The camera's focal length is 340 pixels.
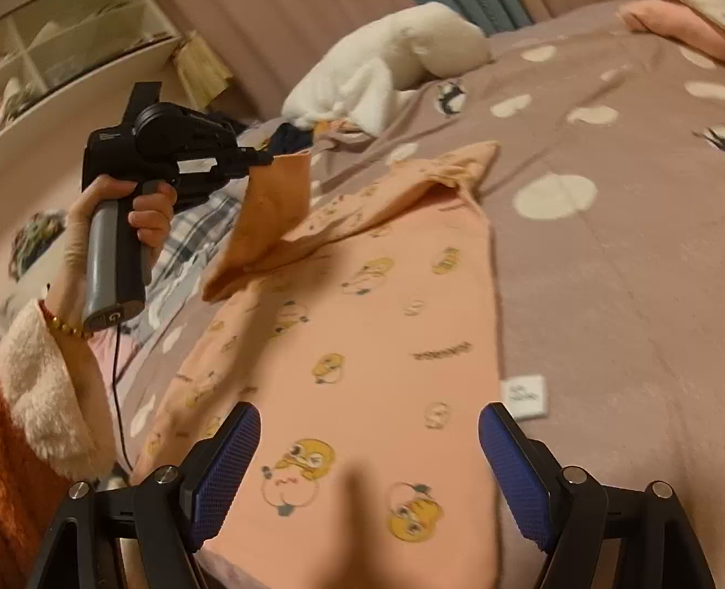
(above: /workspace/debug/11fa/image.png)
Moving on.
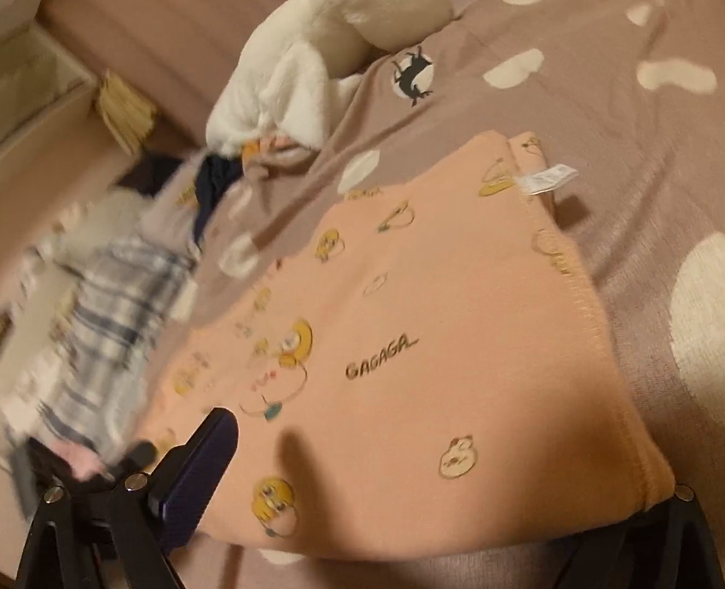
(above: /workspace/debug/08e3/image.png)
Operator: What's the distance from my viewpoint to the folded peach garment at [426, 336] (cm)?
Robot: 10.3 cm
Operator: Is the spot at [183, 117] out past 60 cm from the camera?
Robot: Yes
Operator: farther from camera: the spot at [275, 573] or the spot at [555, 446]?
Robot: The spot at [275, 573]
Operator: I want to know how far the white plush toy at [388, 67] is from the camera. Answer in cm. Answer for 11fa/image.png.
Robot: 56.3 cm
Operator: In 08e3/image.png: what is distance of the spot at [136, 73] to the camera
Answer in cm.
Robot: 101.3 cm
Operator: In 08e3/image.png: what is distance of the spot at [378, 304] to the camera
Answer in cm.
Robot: 13.2 cm
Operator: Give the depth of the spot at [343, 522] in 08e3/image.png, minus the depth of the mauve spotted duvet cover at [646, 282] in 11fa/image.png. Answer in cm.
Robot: -3.4 cm
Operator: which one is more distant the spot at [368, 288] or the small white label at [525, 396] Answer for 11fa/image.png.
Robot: The spot at [368, 288]
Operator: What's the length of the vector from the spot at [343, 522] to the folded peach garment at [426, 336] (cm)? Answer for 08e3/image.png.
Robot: 6.4 cm
